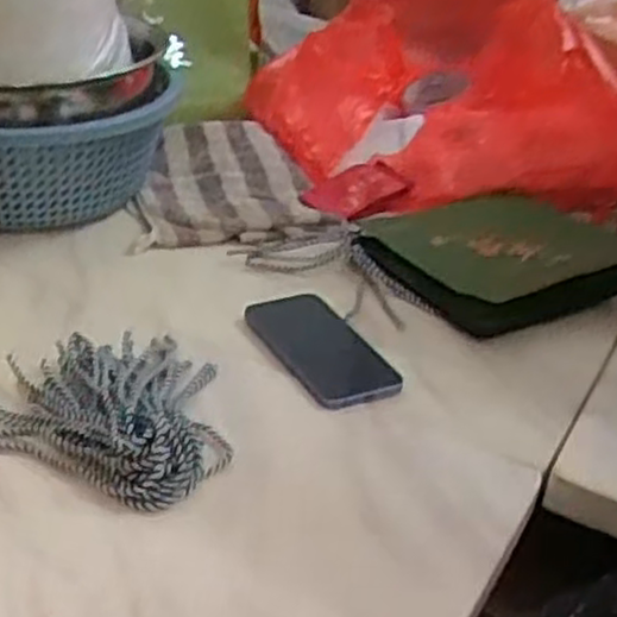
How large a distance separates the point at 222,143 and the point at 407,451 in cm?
49.3

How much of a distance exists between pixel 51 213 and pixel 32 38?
0.168 m

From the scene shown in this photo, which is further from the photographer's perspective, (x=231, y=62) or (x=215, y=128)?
(x=231, y=62)

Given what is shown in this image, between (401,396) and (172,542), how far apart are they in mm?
223

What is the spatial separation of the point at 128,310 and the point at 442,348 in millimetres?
261

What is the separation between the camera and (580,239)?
0.901m

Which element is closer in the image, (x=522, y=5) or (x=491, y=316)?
(x=491, y=316)

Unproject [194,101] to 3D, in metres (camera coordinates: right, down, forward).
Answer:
(-0.143, -0.258, 1.162)

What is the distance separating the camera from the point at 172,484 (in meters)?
0.569

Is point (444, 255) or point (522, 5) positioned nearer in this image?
point (444, 255)

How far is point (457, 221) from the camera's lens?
3.026 ft

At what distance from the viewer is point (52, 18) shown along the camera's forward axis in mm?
786

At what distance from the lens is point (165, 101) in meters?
0.865

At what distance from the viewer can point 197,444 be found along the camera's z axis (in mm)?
596

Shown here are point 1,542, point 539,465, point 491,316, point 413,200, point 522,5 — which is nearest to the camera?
point 1,542

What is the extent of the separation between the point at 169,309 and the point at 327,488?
0.810 ft

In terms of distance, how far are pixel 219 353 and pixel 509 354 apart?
0.235m

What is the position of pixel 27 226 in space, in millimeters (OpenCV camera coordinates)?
(-267, -78, 870)

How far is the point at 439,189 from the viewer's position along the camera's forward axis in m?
0.999

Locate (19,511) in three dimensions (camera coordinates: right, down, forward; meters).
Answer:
(-0.176, 0.124, 0.550)

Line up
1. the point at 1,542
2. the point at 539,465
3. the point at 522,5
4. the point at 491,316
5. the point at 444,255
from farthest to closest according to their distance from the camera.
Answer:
the point at 522,5 > the point at 444,255 > the point at 491,316 > the point at 539,465 > the point at 1,542

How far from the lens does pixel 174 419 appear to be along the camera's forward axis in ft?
2.022

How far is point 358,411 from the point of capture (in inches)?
26.42
